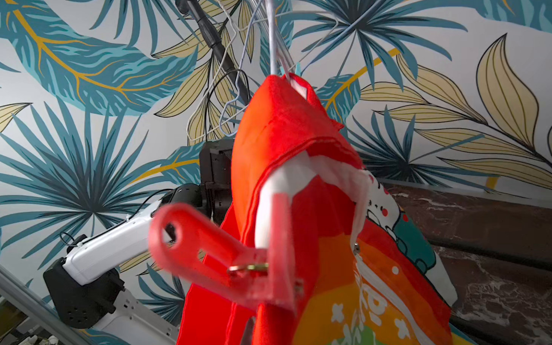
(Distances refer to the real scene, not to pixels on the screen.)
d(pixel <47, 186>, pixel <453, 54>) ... 1003 mm
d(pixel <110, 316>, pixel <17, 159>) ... 468 mm
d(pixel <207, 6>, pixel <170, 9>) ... 116 mm
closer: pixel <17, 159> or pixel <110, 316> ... Pixel <110, 316>
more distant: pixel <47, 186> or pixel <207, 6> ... Pixel <207, 6>
